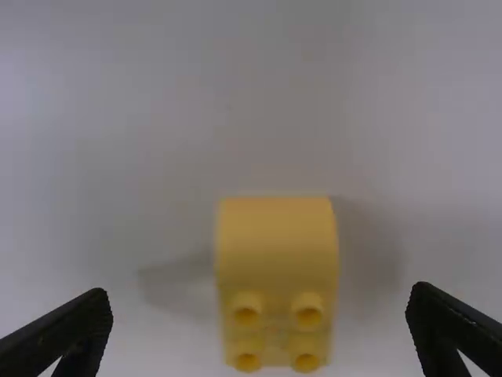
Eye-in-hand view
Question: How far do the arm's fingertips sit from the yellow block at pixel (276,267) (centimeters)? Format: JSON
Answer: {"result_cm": 2.4}

